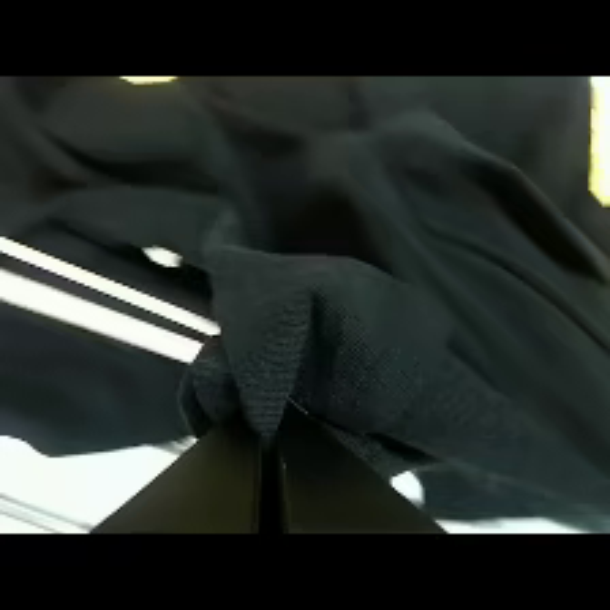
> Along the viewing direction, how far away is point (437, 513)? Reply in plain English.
Relative to the camera, point (437, 513) sits at a depth of 449 millimeters.
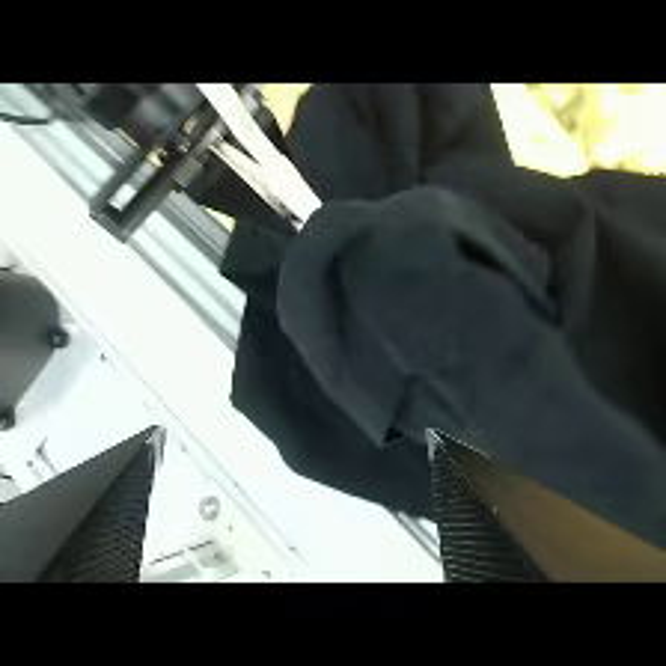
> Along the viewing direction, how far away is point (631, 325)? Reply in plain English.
Relative to the camera, point (631, 325) sits at a depth of 371 millimeters.
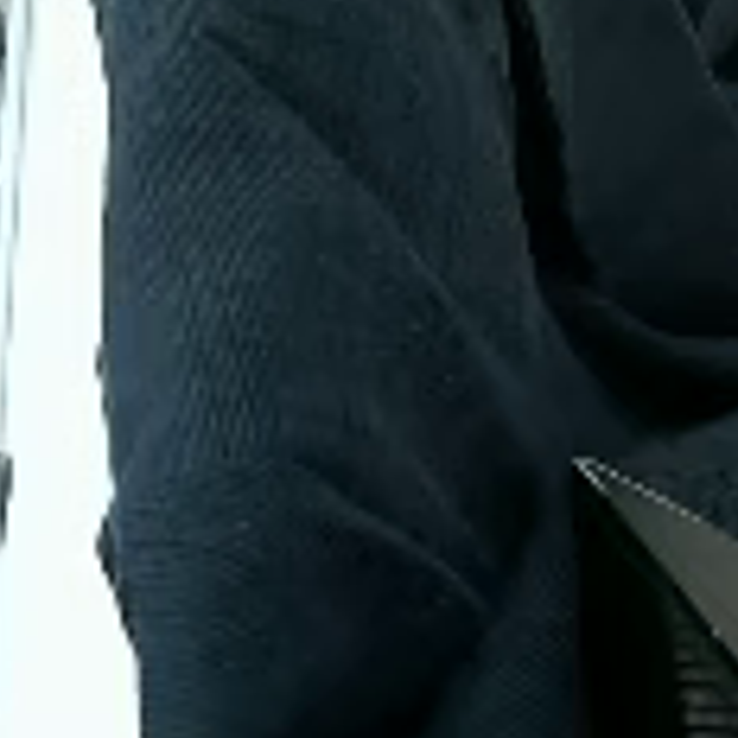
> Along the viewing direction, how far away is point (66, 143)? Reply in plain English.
Relative to the camera, point (66, 143) sits at a depth of 651 millimeters.
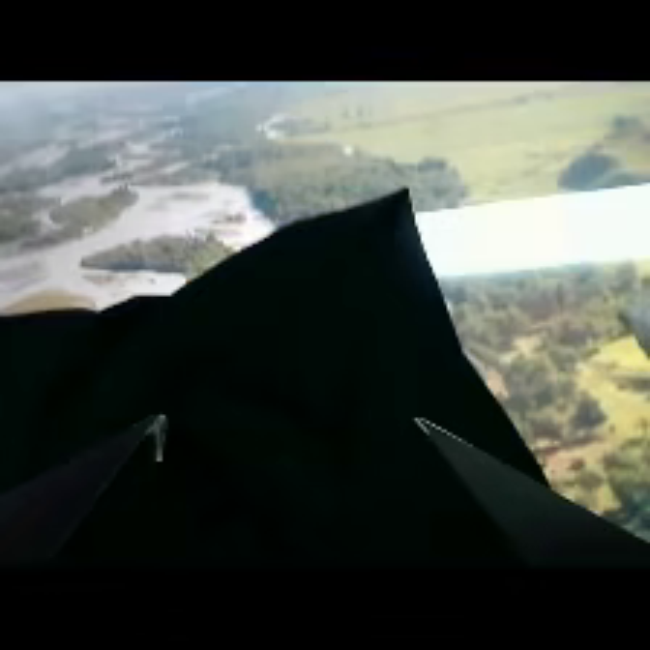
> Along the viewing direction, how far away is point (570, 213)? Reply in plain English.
Relative to the camera, point (570, 213) sits at a depth of 430 millimeters.
